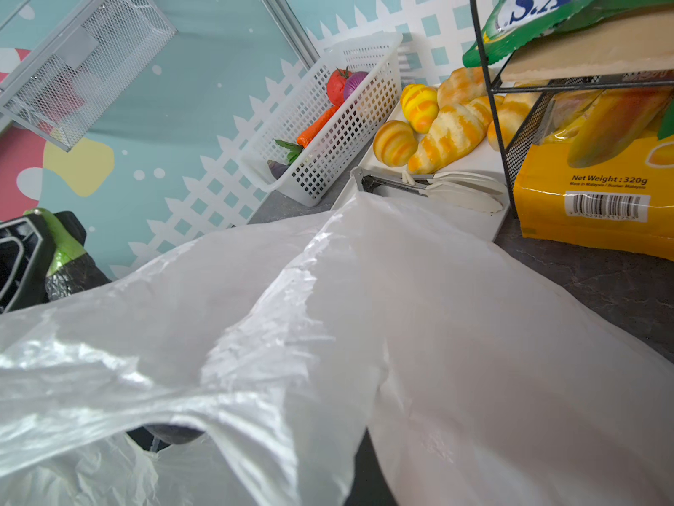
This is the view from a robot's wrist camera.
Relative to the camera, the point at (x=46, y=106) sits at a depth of 39.9 cm.
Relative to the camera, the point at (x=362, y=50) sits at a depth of 56.7 cm.
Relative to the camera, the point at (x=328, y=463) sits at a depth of 6.4 cm.
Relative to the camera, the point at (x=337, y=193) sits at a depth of 53.0 cm.
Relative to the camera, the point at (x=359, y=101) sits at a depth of 47.9 cm.
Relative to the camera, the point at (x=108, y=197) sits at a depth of 58.7 cm.
